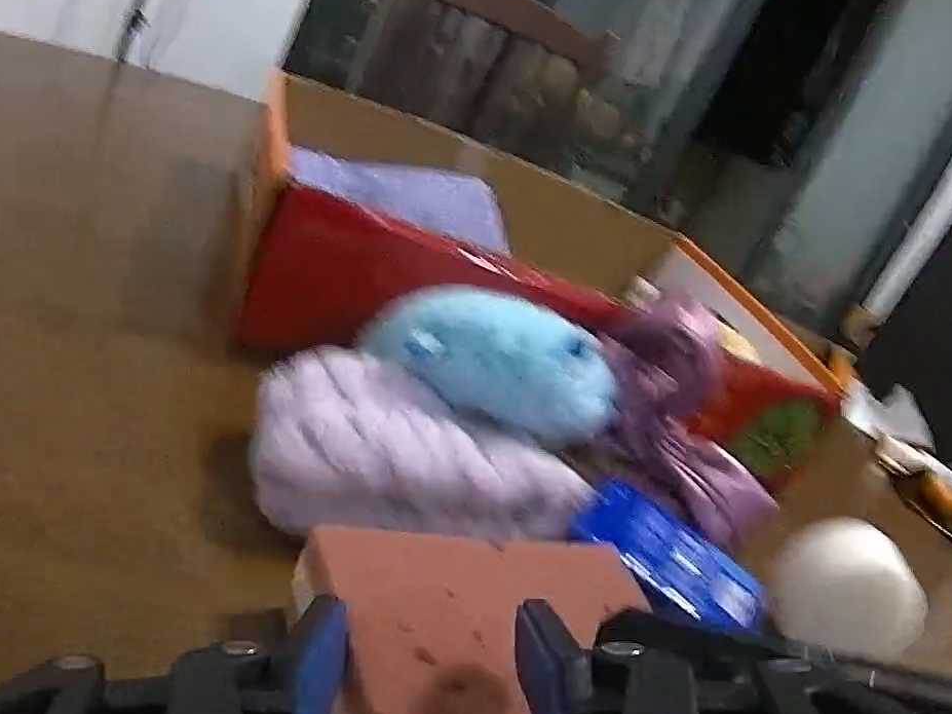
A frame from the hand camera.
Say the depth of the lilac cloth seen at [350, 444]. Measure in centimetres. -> 21.3 centimeters
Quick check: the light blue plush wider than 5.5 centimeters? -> no
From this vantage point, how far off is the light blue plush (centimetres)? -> 23.8 centimeters
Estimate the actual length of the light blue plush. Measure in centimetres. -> 8.6 centimeters
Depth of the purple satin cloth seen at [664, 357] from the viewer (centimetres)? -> 28.6 centimeters
